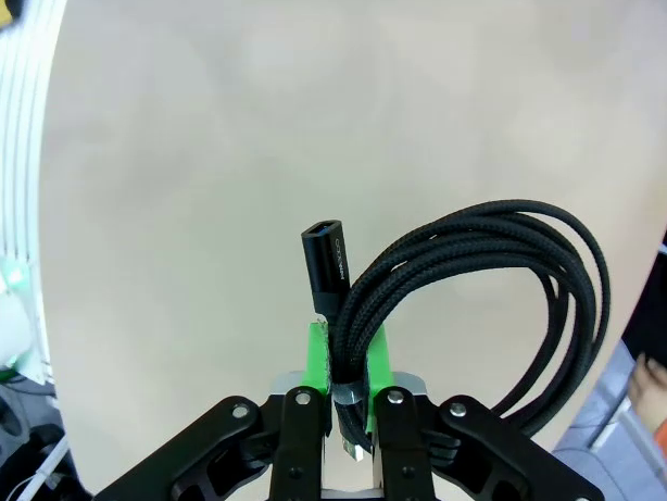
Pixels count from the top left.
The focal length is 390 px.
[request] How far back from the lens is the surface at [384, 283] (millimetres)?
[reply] It's roughly 127 mm from the lens.
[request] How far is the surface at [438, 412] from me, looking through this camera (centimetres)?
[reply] 9.8 cm.
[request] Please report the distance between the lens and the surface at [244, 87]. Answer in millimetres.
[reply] Maybe 271 mm.
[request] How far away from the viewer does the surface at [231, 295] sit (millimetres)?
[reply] Roughly 321 mm from the viewpoint.
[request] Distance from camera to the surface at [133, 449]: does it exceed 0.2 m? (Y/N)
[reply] Y
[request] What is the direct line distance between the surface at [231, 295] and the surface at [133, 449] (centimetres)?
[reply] It's about 26.7 cm.
